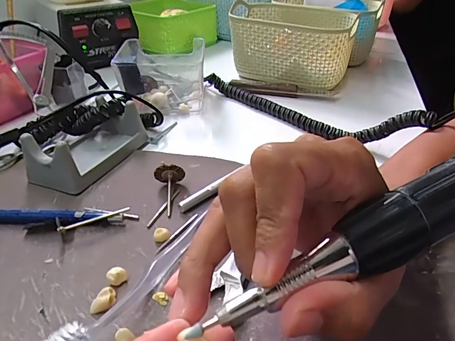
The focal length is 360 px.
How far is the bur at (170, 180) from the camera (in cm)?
28.0
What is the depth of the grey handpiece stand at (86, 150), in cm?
31.8
